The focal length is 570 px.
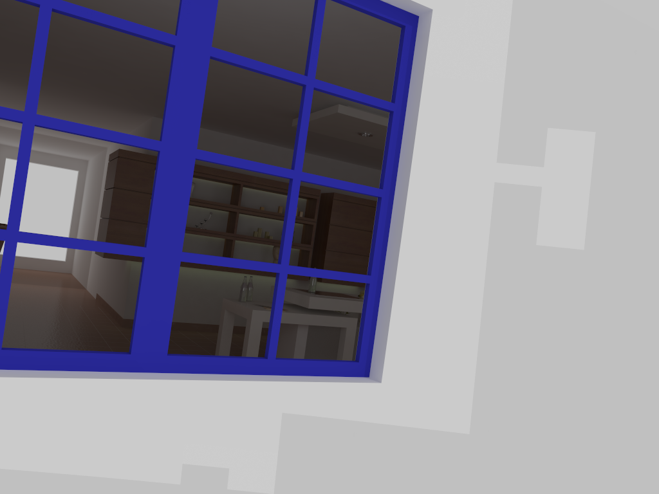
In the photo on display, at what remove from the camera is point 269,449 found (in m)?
1.94

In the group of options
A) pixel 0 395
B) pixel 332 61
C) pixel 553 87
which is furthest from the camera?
pixel 332 61

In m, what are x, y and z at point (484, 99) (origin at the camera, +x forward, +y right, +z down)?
(2.32, 0.63, -0.60)

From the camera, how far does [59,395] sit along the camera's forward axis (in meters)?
1.61

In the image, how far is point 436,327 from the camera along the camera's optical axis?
2264 millimetres

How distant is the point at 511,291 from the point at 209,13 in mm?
1627

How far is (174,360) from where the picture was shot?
185 cm

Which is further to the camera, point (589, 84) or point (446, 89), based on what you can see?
point (589, 84)

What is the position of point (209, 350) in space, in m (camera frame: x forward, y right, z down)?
(6.01, -1.26, 1.09)

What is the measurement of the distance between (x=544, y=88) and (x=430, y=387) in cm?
137

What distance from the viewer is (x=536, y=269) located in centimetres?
252

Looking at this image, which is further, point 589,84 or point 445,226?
point 589,84

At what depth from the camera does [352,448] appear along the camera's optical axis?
82.7 inches

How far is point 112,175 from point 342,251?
3.02 m

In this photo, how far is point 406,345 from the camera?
2.20m

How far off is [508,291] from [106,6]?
2932 millimetres

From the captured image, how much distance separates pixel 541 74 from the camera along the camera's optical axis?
97.3 inches

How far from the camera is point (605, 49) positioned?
2.67 m

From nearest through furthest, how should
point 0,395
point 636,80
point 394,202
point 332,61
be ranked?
point 0,395, point 394,202, point 636,80, point 332,61

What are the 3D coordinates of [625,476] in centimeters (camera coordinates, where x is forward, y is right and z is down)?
(292, 151, 118)

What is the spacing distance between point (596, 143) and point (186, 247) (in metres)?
5.22

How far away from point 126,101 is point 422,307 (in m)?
5.00
